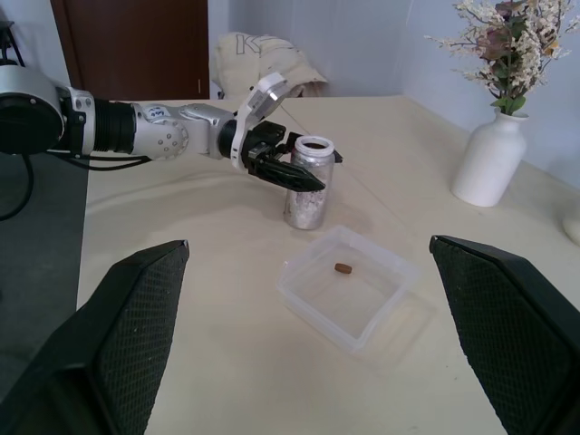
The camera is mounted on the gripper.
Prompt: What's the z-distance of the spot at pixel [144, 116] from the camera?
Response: 38.0cm

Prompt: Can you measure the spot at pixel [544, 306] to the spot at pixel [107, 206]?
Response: 47.6cm

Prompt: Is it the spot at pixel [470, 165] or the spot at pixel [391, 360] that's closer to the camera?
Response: The spot at pixel [391, 360]

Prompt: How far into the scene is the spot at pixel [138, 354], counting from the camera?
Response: 6.8cm

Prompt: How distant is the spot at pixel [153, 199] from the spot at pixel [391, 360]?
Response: 34.5cm

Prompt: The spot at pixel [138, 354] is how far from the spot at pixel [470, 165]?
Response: 58.5cm

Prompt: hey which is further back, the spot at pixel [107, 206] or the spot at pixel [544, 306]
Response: The spot at pixel [107, 206]

